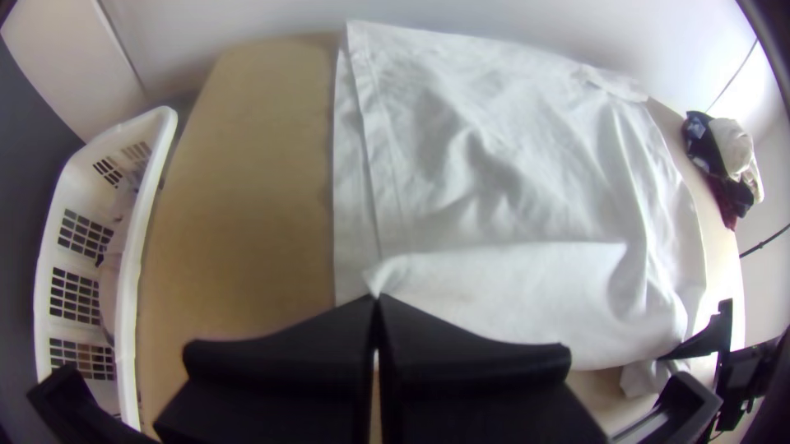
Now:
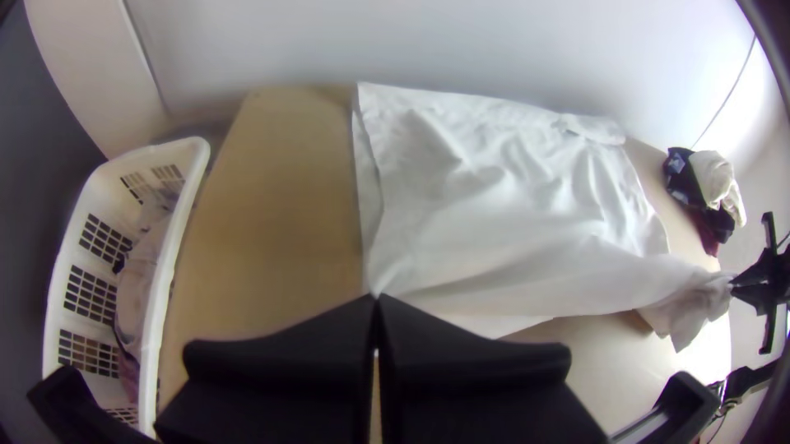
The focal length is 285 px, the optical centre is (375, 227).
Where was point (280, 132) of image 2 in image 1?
[254, 89]
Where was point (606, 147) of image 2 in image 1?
[628, 104]
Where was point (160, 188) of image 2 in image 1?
[133, 170]
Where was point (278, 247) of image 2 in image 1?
[252, 227]
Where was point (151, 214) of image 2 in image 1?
[124, 200]
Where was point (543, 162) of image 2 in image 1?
[565, 115]
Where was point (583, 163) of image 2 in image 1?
[607, 118]
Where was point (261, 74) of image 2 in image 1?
[237, 32]
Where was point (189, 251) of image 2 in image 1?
[156, 240]
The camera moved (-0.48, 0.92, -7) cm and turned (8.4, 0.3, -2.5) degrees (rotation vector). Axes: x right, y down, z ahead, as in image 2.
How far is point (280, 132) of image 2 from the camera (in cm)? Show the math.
Match in image 1: (254, 89)
Lens distortion: too large to triangulate
Depth by eye ≈ 41.0 cm
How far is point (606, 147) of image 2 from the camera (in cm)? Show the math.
Match in image 1: (628, 104)
Lens distortion: too large to triangulate
Depth by eye ≈ 42.2 cm
